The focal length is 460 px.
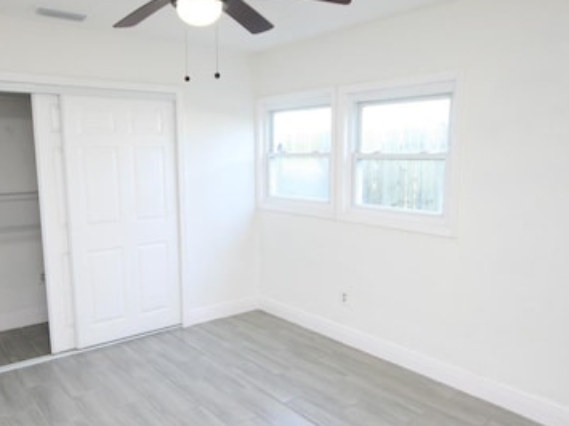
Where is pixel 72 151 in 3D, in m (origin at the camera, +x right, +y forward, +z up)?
(-1.70, 3.56, 0.50)

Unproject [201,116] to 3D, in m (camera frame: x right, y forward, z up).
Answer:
(-0.79, 4.25, 0.90)

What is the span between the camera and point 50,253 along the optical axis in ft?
11.7

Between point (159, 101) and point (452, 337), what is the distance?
2.99 metres

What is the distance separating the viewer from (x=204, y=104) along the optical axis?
4257 mm

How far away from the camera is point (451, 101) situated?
323 centimetres

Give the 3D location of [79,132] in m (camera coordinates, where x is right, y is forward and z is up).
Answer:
(-1.66, 3.59, 0.65)

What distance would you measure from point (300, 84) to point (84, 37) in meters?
1.85

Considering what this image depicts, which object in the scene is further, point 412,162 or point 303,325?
point 303,325

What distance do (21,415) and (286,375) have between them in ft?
5.90

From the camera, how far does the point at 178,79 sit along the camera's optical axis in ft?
13.3

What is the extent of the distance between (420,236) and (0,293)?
3.82 metres

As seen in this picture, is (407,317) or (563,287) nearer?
(563,287)

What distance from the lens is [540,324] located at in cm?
291

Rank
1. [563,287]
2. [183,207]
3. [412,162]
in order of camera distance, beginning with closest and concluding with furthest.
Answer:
[563,287], [412,162], [183,207]

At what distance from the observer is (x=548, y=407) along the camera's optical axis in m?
2.89

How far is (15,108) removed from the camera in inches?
162

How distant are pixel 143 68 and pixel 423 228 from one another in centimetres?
259

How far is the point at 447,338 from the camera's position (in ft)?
11.0

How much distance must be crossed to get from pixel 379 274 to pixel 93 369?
2.34m

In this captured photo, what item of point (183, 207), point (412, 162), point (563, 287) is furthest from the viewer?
point (183, 207)

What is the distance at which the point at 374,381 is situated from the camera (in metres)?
3.37

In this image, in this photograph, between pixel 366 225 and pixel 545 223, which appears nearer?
pixel 545 223
